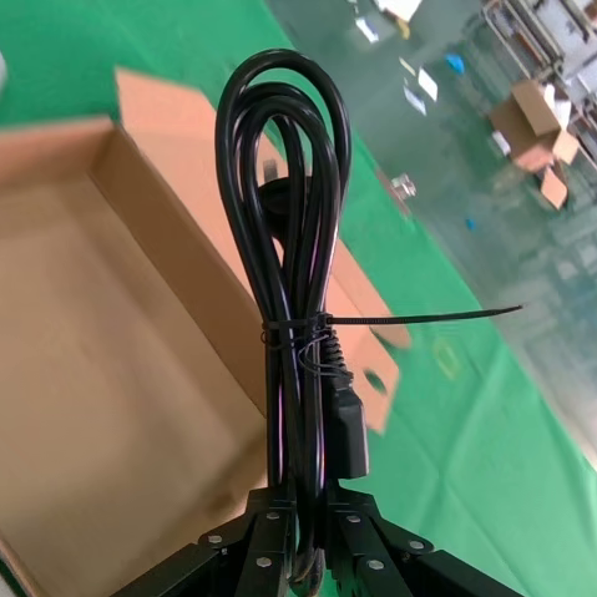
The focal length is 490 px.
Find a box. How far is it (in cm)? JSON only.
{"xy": [532, 131], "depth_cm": 360.6}
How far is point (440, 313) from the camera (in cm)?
58.8
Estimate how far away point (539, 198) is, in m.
4.128
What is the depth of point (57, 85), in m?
0.378
